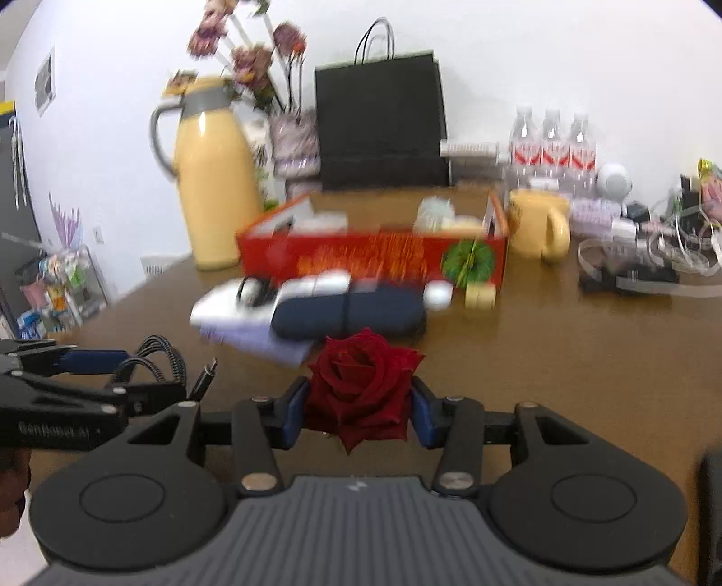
Depth reading at the red open box at pixel [370, 257]?
A. 24.3 centimeters B. 16.1 centimeters C. 10.7 centimeters D. 36.7 centimeters

D

I'd like the distance from the camera to the dark blue case at pixel [352, 311].
A. 64.0 centimeters B. 6.1 centimeters C. 29.2 centimeters D. 13.3 centimeters

C

quick q: the yellow thermos at pixel [212, 176] under 20 centimeters from the cam?
A. No B. Yes

A

Identify whichever of the spot at [490, 149] and the brown table at pixel [564, 361] lies farther from the camera.
A. the spot at [490, 149] B. the brown table at pixel [564, 361]

A

How far apart, point to point, are the yellow thermos at pixel [212, 176] and the dark blue case at pixel [352, 311]?
A. 33.3 centimeters B. 18.0 centimeters

A

The red open box at pixel [370, 257] from the brown table at pixel [564, 361], distance?
A. 38.5 centimeters B. 111.9 centimeters C. 65.6 centimeters D. 22.6 centimeters

D

How distant is the spot at [506, 569] from the spot at [490, 149]?
A. 19.1 centimeters B. 56.4 centimeters C. 32.8 centimeters

B

